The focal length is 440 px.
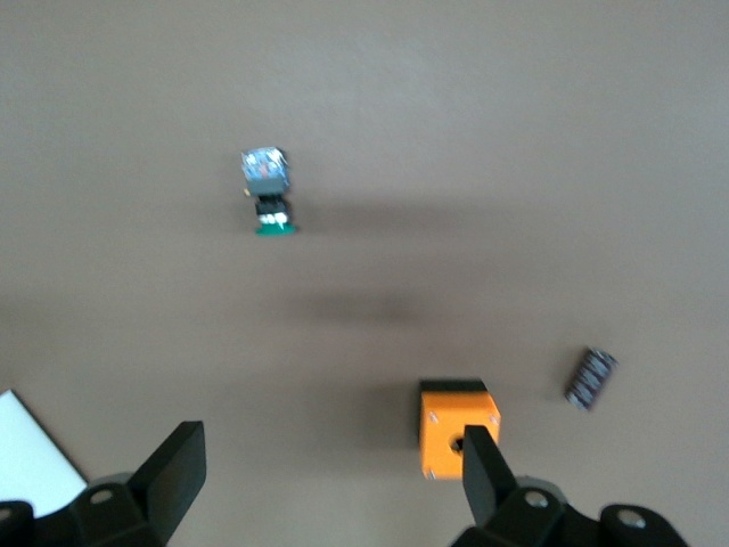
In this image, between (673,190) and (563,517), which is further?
(673,190)

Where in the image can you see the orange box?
(456, 427)

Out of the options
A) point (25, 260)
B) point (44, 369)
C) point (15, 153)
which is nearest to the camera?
point (15, 153)

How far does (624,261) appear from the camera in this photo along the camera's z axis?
0.450 m

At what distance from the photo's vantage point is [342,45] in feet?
1.289

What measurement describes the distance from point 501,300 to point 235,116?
0.320 metres

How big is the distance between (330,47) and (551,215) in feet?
0.866

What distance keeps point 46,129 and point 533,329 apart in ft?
1.717

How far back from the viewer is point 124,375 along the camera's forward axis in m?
0.485

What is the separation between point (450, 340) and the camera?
47.4 centimetres

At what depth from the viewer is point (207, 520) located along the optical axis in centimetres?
54.2

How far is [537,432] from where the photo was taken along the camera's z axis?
19.96 inches

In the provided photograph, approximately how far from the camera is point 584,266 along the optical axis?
451 mm

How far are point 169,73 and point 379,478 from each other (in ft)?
1.593

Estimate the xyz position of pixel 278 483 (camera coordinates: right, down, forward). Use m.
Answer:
(-0.107, 0.250, 0.526)

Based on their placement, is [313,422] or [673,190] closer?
[673,190]

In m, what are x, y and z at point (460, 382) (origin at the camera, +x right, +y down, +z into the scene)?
(0.103, 0.118, 0.486)

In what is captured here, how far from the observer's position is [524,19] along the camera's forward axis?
38.7cm
